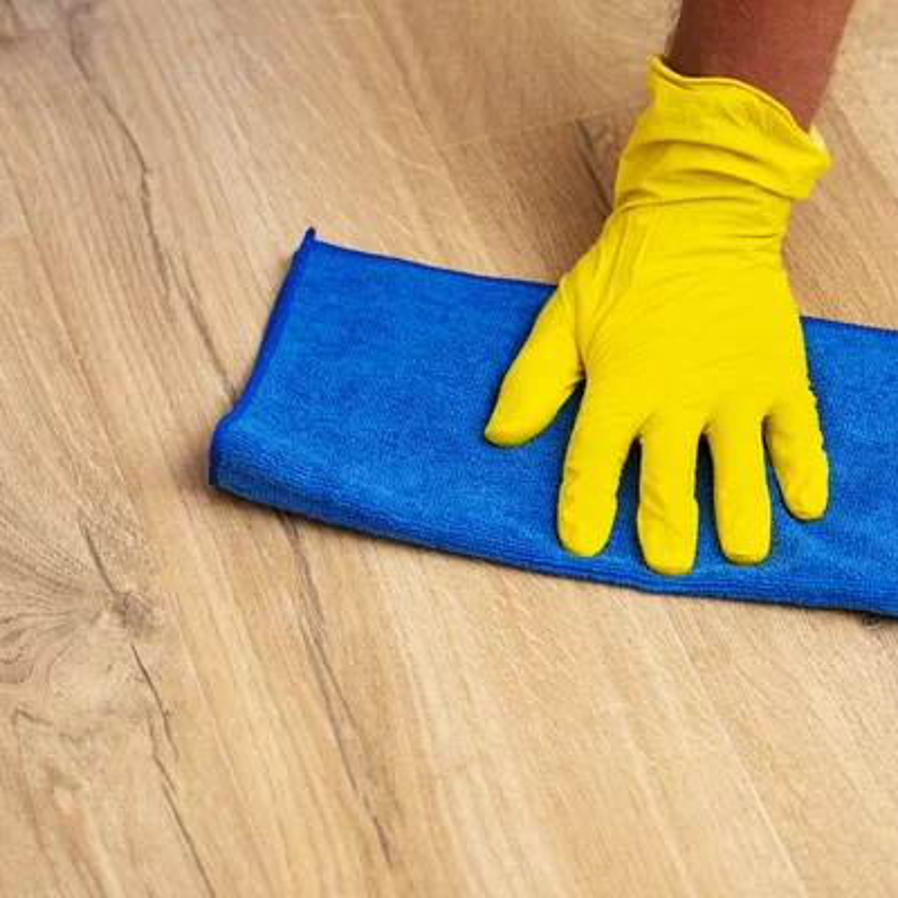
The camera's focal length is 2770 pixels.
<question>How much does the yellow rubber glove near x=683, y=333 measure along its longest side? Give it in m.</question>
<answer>0.24</answer>
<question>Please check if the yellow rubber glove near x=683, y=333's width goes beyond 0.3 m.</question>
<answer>No</answer>
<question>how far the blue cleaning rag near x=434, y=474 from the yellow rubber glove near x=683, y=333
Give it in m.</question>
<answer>0.14</answer>
